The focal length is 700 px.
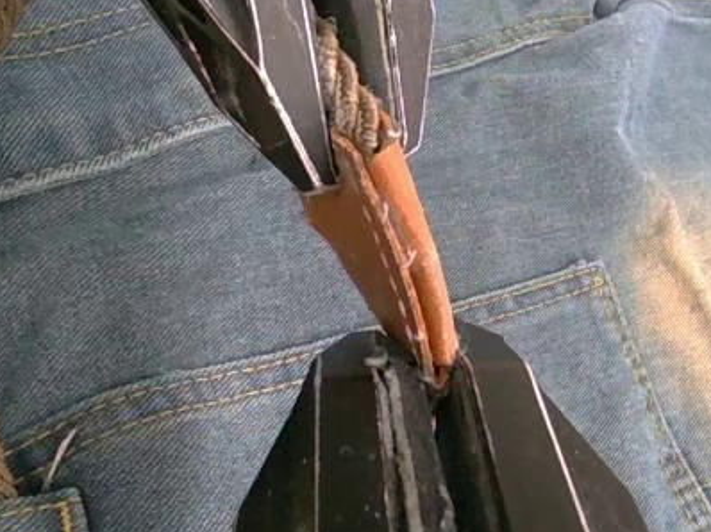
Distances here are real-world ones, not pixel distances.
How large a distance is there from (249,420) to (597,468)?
12.5 centimetres

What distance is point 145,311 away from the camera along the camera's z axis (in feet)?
0.58

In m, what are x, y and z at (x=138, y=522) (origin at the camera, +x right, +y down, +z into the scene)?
(-0.049, 0.058, 0.156)

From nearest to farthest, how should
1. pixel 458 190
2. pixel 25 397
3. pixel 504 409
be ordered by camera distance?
pixel 504 409 < pixel 25 397 < pixel 458 190

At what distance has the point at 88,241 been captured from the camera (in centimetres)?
17.9

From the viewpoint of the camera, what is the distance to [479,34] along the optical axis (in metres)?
0.27

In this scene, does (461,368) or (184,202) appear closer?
(461,368)

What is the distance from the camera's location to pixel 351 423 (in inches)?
2.67

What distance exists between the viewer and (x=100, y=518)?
15.3cm

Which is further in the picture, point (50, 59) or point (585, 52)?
point (585, 52)

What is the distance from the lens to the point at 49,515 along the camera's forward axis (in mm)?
142

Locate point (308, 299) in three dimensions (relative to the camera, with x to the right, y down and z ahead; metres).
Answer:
(-0.013, 0.009, 0.200)

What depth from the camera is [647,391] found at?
0.25 m

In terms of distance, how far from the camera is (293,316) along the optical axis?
0.20 meters

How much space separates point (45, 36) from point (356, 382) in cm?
15.6

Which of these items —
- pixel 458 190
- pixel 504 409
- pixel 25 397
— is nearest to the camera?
pixel 504 409

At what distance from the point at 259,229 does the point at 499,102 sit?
109mm

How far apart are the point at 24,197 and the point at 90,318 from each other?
0.04 meters

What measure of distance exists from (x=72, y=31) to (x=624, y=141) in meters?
0.19

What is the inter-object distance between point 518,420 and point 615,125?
221 mm

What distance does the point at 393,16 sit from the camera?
92mm

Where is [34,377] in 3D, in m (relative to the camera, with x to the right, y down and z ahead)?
(-0.073, 0.026, 0.160)

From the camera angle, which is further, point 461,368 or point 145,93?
point 145,93
